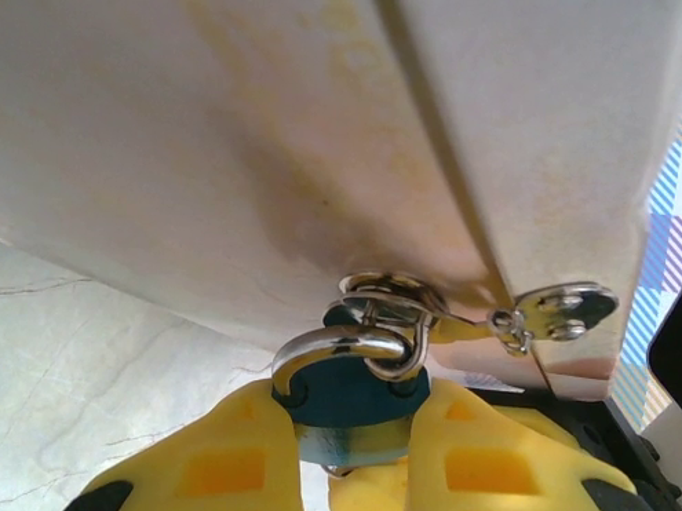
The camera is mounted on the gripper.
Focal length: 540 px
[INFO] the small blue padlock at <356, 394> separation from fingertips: 0.01 meters.
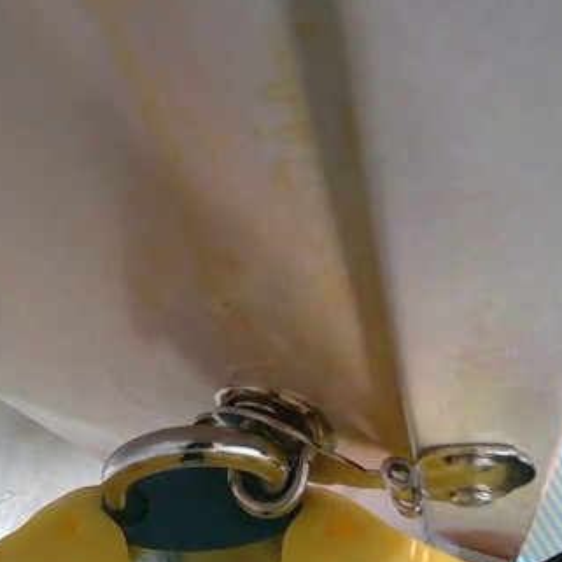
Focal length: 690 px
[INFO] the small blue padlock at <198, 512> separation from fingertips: 0.01 meters.
